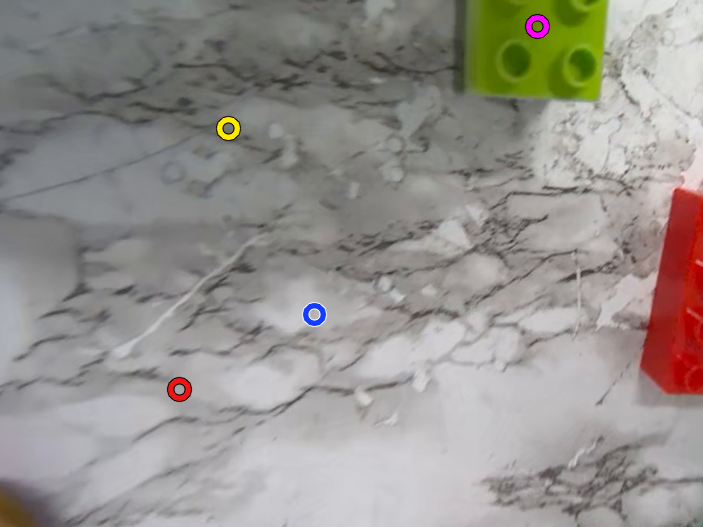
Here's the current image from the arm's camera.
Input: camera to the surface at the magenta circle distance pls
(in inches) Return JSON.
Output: {"value_in": 5.1}
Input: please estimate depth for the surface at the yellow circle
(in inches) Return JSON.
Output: {"value_in": 7.0}
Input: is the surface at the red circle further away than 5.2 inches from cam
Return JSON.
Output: {"value": true}
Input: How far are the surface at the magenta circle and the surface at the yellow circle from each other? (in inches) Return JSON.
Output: {"value_in": 3.6}
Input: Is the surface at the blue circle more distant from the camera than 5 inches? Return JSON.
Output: {"value": true}
